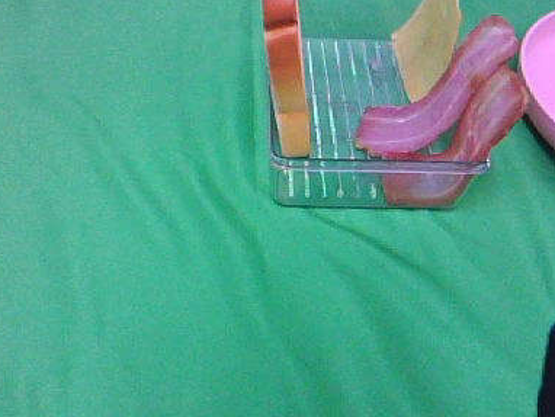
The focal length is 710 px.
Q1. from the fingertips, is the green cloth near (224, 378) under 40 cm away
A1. yes

